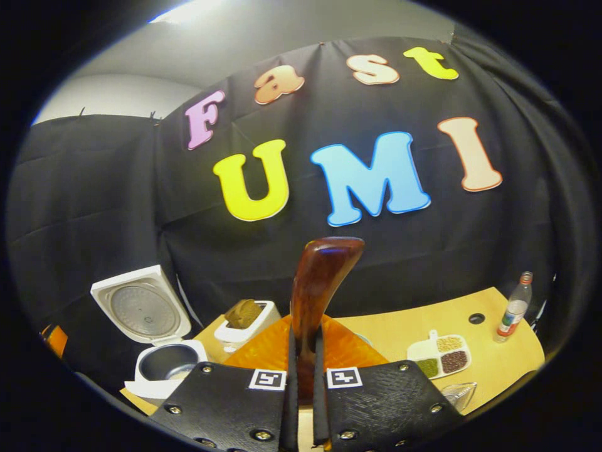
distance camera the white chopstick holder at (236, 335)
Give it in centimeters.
Approx. 41.0 cm.
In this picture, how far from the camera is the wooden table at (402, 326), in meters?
Approx. 0.480 m.
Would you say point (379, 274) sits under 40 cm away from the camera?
No.
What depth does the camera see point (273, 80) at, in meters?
Approx. 0.659 m.
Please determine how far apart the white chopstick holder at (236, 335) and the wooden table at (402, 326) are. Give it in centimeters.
Approx. 47.1 cm.
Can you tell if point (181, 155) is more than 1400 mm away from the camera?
No.
